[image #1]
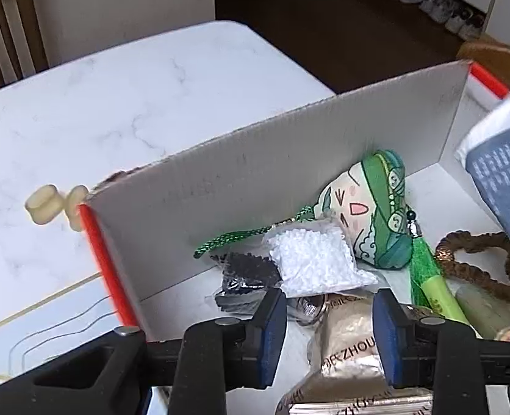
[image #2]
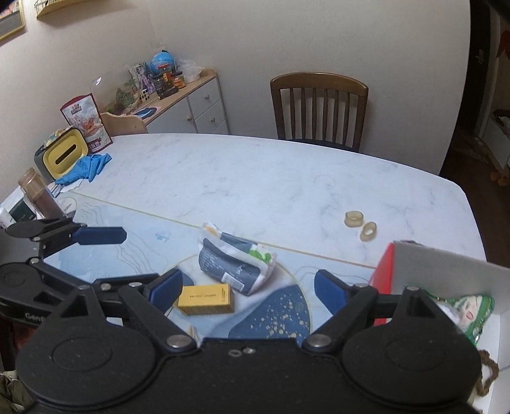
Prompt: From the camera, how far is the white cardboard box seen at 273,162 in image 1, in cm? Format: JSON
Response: {"value_cm": 27.9}

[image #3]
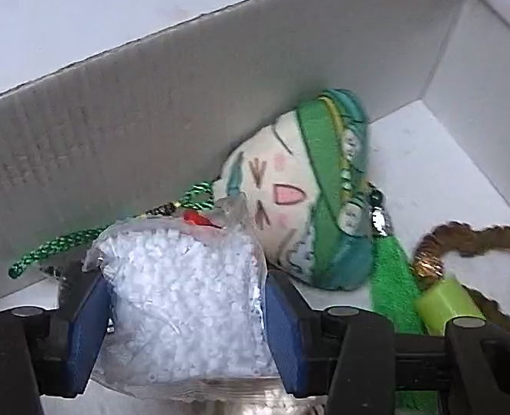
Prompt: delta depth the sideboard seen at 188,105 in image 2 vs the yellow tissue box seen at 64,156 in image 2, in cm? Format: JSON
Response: {"value_cm": 35.4}

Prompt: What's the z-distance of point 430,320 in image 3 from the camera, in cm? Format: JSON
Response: {"value_cm": 21.2}

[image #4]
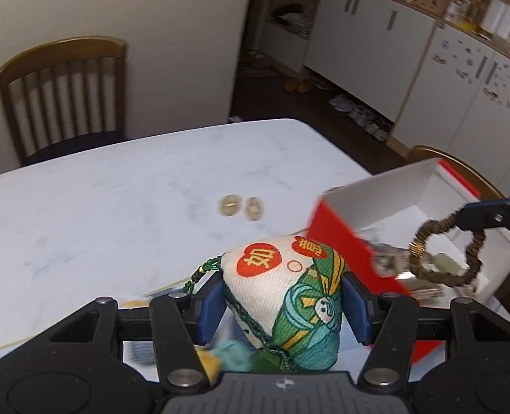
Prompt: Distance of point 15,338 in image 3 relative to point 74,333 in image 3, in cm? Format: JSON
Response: {"value_cm": 1.7}

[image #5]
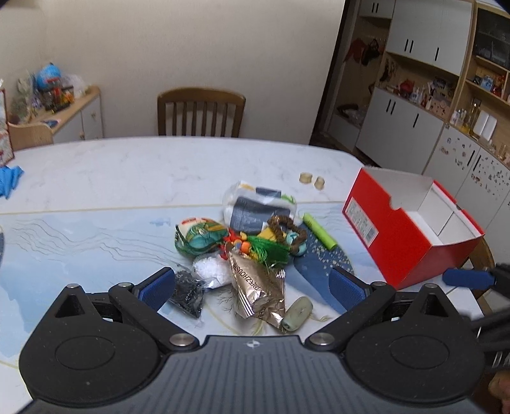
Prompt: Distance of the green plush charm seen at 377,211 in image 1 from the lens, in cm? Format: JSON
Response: {"value_cm": 29.2}

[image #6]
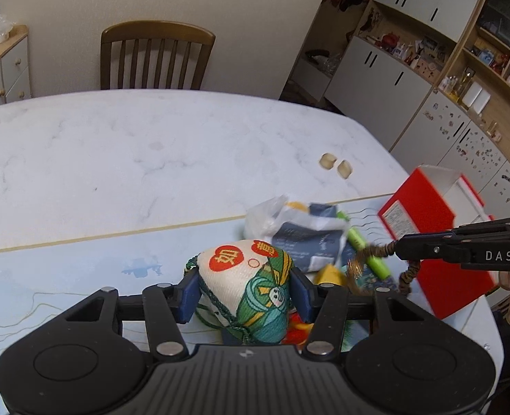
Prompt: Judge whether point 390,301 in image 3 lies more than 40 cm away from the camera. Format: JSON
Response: {"value": false}

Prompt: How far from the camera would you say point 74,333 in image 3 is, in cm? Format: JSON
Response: {"value_cm": 10.6}

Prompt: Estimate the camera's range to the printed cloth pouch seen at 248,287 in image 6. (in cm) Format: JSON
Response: {"value_cm": 12.4}

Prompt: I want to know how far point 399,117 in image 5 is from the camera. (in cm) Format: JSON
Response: {"value_cm": 196.3}

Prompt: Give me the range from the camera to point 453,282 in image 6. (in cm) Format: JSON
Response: {"value_cm": 26.4}

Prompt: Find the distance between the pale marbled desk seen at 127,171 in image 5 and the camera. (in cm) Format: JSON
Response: {"value_cm": 46.1}

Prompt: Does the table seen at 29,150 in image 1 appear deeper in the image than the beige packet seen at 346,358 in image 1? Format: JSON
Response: {"value": true}

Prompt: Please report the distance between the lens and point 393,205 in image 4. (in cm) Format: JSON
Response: {"value_cm": 50.9}

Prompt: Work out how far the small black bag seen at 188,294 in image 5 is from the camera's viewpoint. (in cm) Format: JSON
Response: {"value_cm": 25.1}

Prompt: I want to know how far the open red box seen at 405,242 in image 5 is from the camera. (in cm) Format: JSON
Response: {"value_cm": 31.2}

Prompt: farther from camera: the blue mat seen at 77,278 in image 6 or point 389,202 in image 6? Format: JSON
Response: {"value": "point 389,202 in image 6"}

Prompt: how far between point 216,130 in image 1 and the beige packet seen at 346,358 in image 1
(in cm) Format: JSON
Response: {"value_cm": 24.5}

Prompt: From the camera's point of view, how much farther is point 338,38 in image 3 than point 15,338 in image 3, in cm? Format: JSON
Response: {"value_cm": 13.0}

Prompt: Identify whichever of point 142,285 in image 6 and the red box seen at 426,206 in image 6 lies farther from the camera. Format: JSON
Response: {"value": "red box seen at 426,206 in image 6"}

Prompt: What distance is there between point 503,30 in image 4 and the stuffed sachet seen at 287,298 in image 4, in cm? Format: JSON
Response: {"value_cm": 230.6}

